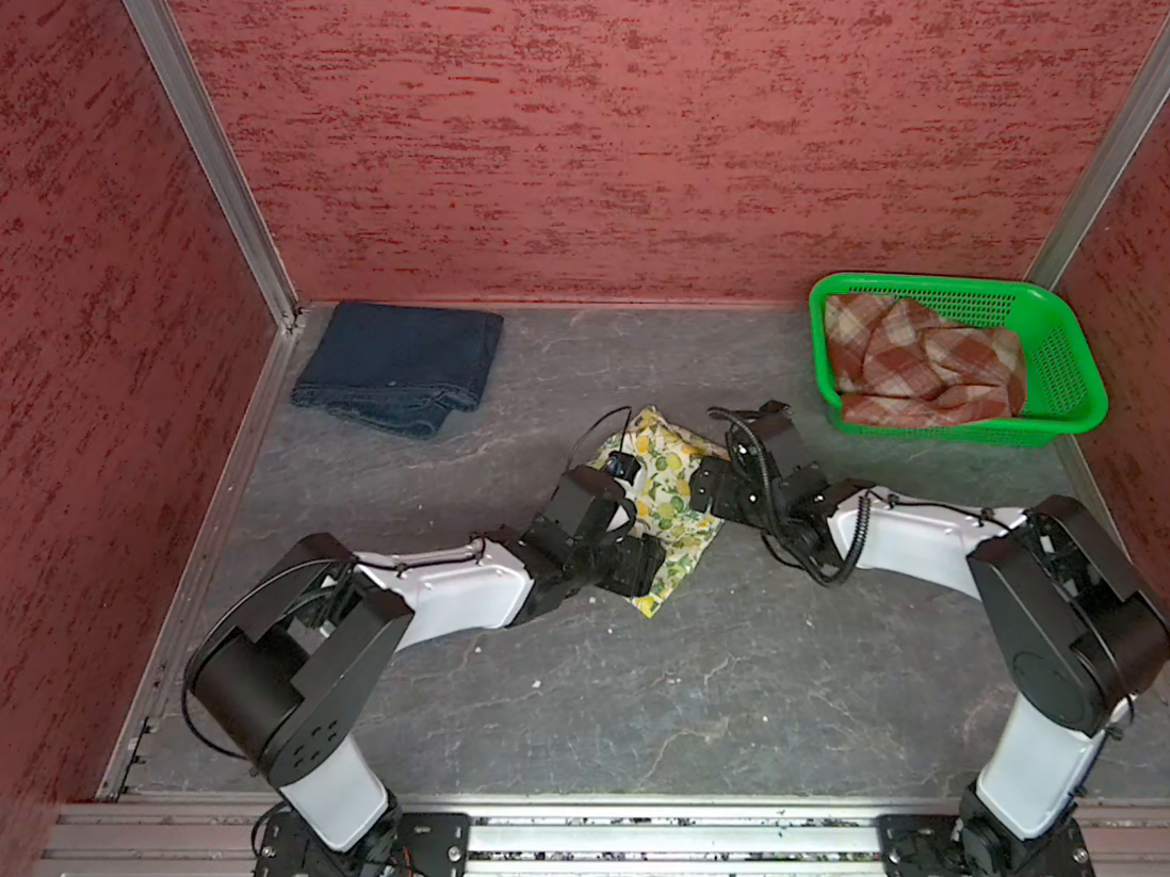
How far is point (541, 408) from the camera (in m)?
1.117
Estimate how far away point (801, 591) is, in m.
0.941
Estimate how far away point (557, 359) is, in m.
1.173
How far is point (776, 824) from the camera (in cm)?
78.6
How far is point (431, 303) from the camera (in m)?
1.238
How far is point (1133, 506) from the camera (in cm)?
102.2
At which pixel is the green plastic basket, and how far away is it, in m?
(1063, 387), 1.086 m
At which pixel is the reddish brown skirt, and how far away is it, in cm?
(892, 363), 111.2 cm
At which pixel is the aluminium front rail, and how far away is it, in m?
(112, 844), 1.348 m
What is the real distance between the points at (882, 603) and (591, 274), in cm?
63.9
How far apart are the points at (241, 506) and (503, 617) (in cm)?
55.4
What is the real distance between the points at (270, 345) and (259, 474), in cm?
28.1
